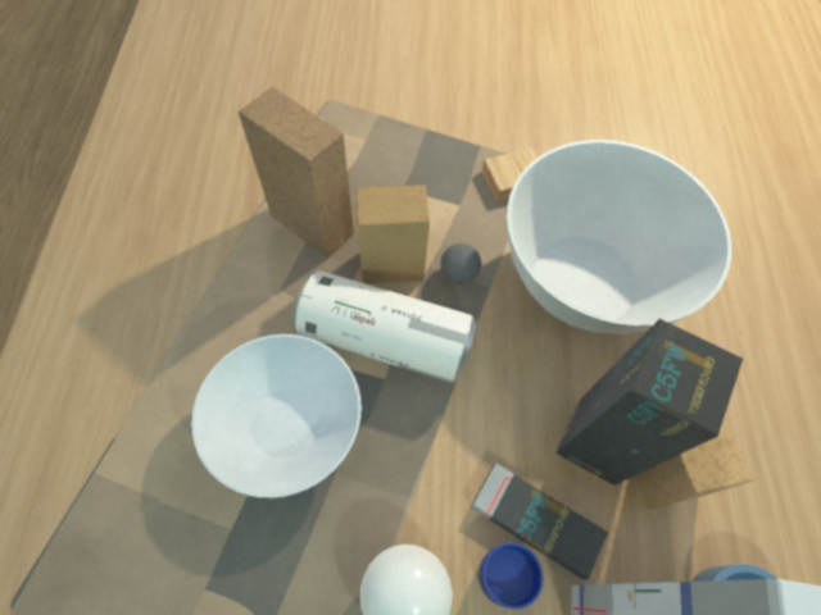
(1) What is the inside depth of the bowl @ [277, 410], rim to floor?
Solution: 3 cm.
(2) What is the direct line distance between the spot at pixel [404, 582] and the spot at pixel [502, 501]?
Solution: 10 cm.
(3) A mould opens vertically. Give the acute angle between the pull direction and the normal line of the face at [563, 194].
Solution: 64°.
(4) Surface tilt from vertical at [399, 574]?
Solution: 66°.
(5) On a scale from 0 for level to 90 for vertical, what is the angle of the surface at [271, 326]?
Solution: 0°.
